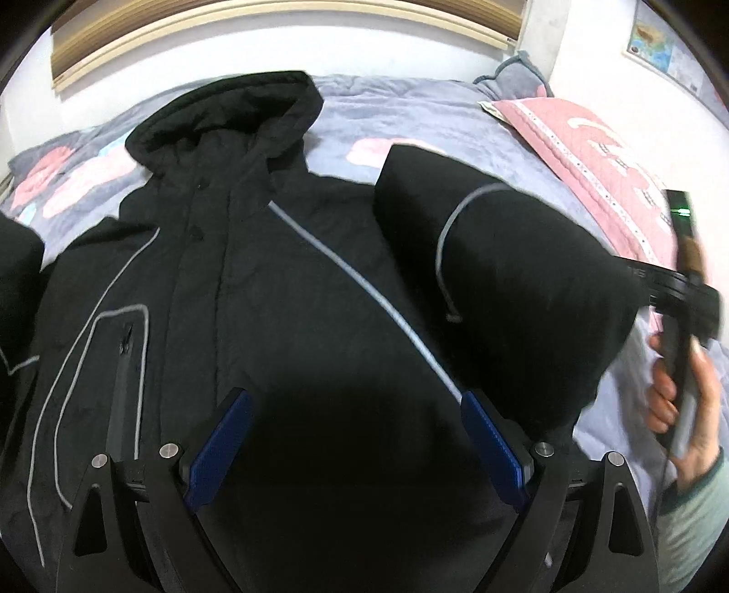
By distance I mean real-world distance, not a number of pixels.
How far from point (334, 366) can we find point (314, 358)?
0.015m

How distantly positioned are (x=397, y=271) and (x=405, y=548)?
205mm

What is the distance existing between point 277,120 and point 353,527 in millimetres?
419

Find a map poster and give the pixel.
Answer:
(656,41)

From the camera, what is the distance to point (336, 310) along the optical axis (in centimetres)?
20.8

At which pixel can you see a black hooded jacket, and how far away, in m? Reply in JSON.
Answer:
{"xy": [291, 283], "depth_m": 0.216}

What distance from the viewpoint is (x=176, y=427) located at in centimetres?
14.2

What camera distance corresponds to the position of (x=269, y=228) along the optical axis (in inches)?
9.46

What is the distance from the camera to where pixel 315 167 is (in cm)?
34.7

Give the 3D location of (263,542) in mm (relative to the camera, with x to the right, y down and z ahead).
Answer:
(-53, 128, 111)

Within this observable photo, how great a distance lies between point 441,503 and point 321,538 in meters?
0.073

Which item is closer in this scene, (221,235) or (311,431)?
(311,431)

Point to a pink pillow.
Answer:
(592, 151)

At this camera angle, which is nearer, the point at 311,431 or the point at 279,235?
the point at 311,431

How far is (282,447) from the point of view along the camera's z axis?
0.149 meters

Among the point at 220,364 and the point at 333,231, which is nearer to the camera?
the point at 220,364

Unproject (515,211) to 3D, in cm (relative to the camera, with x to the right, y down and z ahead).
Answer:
(8.0, -5.1, 12.2)

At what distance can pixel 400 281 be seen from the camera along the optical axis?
0.751 ft

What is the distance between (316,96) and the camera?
28.8 cm

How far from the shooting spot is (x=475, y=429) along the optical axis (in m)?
0.096
